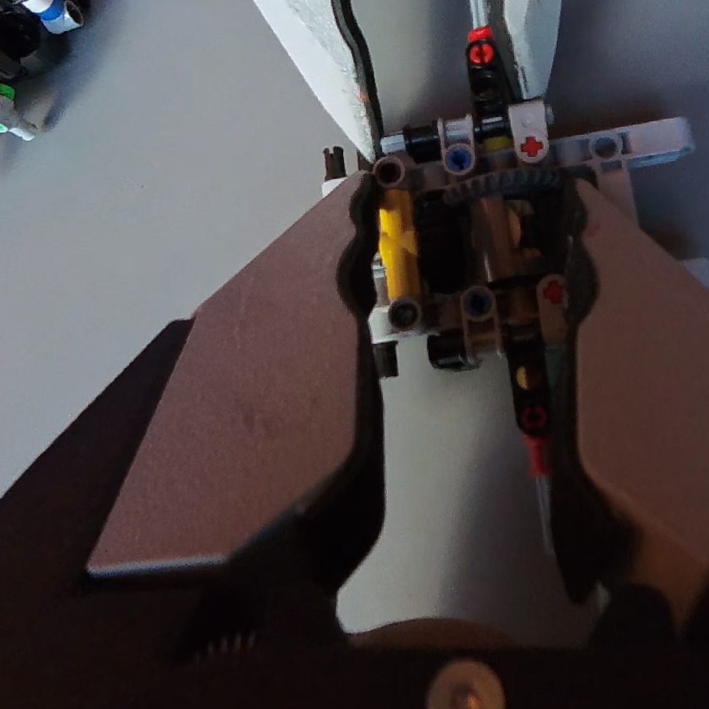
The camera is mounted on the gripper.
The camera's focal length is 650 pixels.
From where the picture was taken, the spot at pixel (661, 471) is about 7.0cm away.
The camera depth at the spot at pixel (481, 37) is 13.5cm.
The z-distance from the camera to the spot at pixel (481, 300) is 13.6cm.
Out of the spot at pixel (566, 190) and the spot at pixel (388, 548), the one further from the camera is the spot at pixel (388, 548).
From where the picture was taken, the spot at pixel (588, 128) is about 15.5cm away.
The camera sees the spot at pixel (660, 420) at a depth of 7.5cm.
